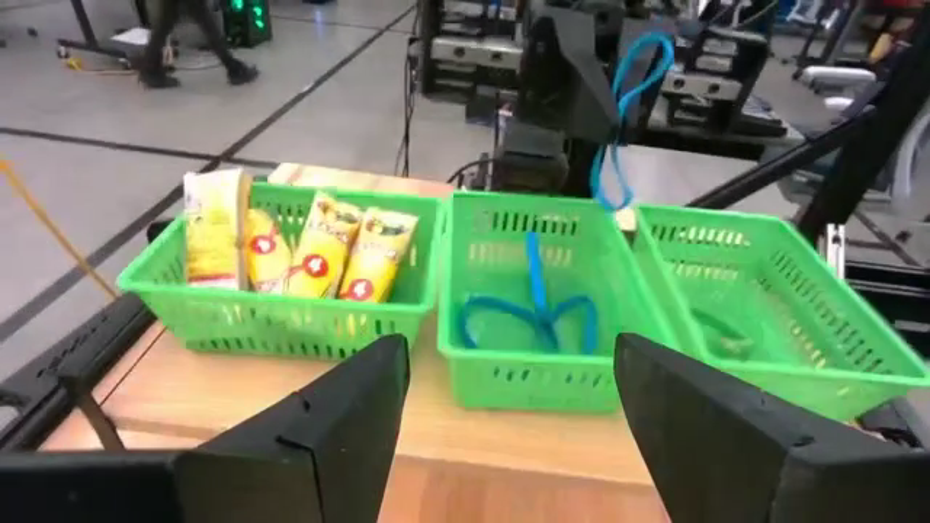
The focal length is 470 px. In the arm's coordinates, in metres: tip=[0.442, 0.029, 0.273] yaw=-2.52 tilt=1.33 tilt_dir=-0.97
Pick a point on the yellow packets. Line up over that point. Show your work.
Yellow packets: pixel (314, 249)
Going straight down, the gripper lands: below the picture
Error right in the picture ≈ -0.092 m
Error up in the picture ≈ 0.145 m
Picture right, in the arm's axes = (cos(yaw), sin(yaw)) = (cos(-2.52), sin(-2.52)) = (-0.813, -0.582)
Picture up, in the arm's axes = (-sin(yaw), cos(yaw)) = (0.582, -0.813)
Move = error right · picture right + error up · picture up = -0.092 · (-0.813, -0.582) + 0.145 · (0.582, -0.813) = (0.159, -0.064) m
Target = tip + move = (0.442, 0.029) + (0.159, -0.064) = (0.601, -0.035) m
Length of the move = √(0.159² + (-0.064)²) = 0.171 m
Lined up before the move (within 0.02 m)? 0.171 ≥ 0.02, so no
